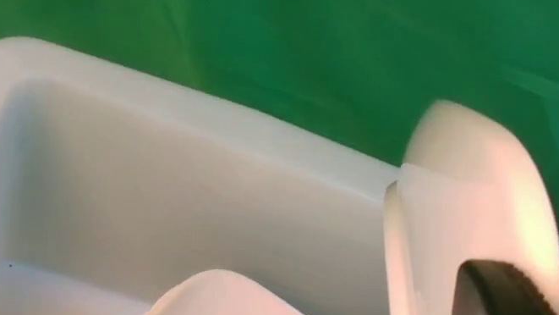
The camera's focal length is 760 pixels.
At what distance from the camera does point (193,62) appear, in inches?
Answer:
14.2 inches
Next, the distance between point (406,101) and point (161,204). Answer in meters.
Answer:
0.127 meters
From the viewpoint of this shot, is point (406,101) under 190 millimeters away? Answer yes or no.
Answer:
no
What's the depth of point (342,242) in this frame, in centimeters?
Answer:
37.9 centimeters
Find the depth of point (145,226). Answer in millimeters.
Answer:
381 millimeters
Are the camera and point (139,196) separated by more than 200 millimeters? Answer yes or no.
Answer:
yes
